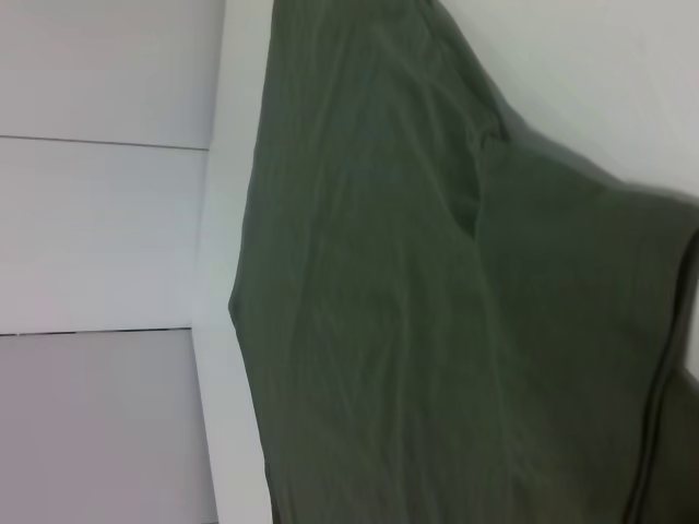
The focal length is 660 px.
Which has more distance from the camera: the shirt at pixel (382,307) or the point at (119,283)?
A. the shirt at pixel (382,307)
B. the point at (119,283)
B.
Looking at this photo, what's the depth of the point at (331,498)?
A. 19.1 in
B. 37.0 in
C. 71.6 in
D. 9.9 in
A.
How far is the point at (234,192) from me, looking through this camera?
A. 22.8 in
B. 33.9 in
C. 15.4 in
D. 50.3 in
B.
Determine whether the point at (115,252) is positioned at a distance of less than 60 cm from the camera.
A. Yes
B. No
B.
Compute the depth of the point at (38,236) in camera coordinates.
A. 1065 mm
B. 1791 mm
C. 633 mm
A.
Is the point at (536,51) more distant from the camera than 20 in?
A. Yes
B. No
B.
